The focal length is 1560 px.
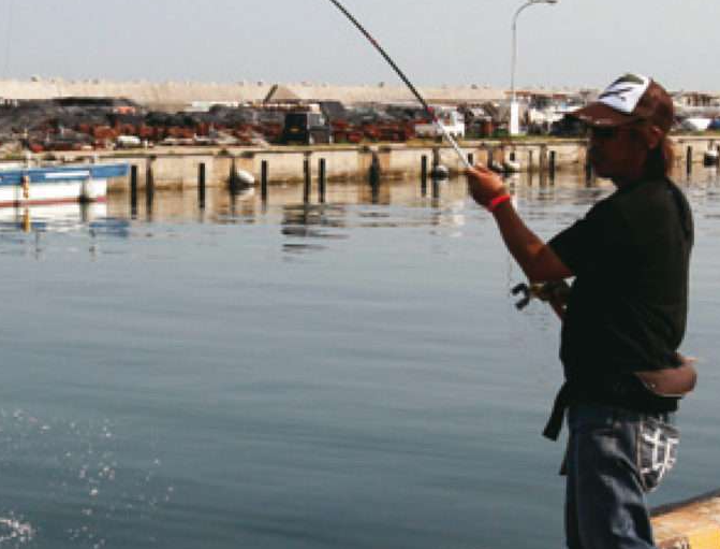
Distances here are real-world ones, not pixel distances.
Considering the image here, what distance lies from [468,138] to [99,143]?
21147 mm

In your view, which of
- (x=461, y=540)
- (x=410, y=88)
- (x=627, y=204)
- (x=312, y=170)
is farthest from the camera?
(x=312, y=170)

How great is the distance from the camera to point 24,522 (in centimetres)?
990

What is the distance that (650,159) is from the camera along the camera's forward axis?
5071 mm

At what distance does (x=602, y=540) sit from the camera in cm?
500

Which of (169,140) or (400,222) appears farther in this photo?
(169,140)

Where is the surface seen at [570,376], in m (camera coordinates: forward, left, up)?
(5.08, -0.69, -0.33)

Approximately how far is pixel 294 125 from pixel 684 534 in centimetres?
5765

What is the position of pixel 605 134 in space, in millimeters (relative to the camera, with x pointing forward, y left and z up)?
(5093, -804, 456)

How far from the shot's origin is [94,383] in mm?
15412

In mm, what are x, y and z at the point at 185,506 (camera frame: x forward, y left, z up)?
(10287, 1151, -1526)

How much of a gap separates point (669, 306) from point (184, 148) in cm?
5139

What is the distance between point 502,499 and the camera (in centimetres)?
1040

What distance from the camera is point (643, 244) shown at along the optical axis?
194 inches

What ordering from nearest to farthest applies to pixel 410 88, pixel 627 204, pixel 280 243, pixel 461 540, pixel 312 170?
1. pixel 627 204
2. pixel 410 88
3. pixel 461 540
4. pixel 280 243
5. pixel 312 170

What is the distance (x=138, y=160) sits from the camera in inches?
1993

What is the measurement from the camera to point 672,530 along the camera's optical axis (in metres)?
6.57

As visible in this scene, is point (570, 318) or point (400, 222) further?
point (400, 222)

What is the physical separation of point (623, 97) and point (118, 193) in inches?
1776

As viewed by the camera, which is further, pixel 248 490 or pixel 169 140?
pixel 169 140

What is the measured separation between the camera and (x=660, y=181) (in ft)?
16.5

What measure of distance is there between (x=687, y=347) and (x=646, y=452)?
43.8 feet

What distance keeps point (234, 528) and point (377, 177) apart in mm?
51076
